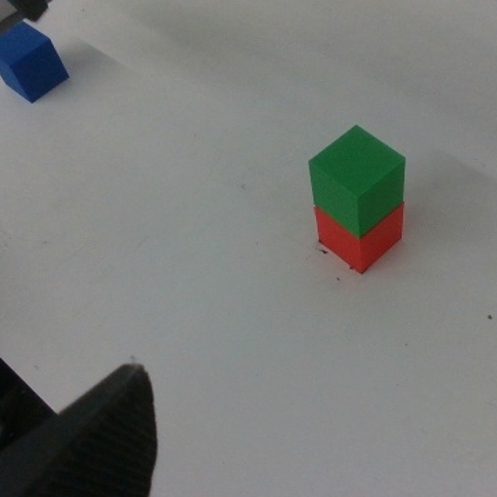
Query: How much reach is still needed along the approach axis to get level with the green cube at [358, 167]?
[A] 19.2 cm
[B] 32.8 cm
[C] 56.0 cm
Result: B
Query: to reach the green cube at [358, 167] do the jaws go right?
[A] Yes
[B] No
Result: A
